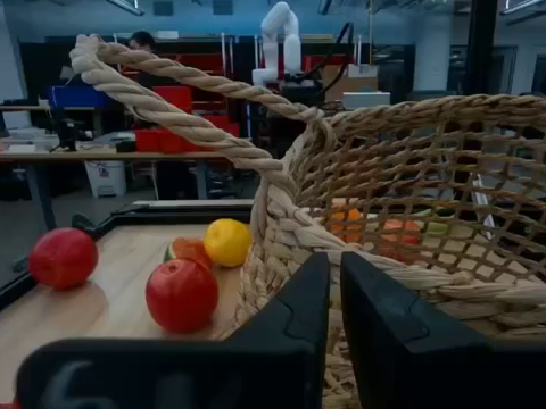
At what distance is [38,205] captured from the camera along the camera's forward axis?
9.844ft

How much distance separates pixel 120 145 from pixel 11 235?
1.656 m

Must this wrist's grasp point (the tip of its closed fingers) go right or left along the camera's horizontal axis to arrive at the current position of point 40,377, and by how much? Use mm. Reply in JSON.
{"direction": "left", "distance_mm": 41}

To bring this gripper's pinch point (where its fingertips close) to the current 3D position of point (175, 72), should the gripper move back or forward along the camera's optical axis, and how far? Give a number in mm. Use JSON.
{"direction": "forward", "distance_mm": 109}

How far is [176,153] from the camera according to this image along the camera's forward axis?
7.704 feet

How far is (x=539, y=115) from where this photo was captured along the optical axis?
0.924 feet

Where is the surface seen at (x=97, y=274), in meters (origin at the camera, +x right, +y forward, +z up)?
(-0.265, 0.580, -0.106)

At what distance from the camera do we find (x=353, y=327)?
0.297ft

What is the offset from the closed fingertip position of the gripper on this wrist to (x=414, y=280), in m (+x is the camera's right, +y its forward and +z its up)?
(0.028, 0.013, -0.006)

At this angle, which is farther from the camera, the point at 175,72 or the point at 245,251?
the point at 245,251

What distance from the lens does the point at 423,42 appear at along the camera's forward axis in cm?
433.5

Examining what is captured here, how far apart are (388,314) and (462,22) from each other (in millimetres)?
5297

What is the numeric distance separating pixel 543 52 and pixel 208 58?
390.4 centimetres

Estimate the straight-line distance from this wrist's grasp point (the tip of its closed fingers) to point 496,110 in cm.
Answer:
27.5

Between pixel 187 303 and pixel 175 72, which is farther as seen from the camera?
pixel 187 303

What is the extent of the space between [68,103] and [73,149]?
2.381 meters

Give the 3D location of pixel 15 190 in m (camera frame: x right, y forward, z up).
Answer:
(-2.869, 4.362, 0.158)

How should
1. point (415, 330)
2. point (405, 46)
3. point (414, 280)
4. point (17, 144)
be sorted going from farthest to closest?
point (405, 46)
point (17, 144)
point (414, 280)
point (415, 330)

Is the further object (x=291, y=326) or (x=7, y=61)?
(x=7, y=61)

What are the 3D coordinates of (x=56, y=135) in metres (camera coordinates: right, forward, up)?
(-1.444, 2.594, 0.461)

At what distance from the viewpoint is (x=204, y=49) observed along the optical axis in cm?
466.1

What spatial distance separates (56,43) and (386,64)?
4.134 m

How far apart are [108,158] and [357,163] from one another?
2369 mm

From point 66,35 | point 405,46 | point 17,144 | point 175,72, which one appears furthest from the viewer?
point 66,35

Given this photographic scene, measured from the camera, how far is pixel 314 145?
273 mm

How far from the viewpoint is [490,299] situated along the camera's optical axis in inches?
4.40

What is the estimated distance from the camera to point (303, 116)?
255 mm
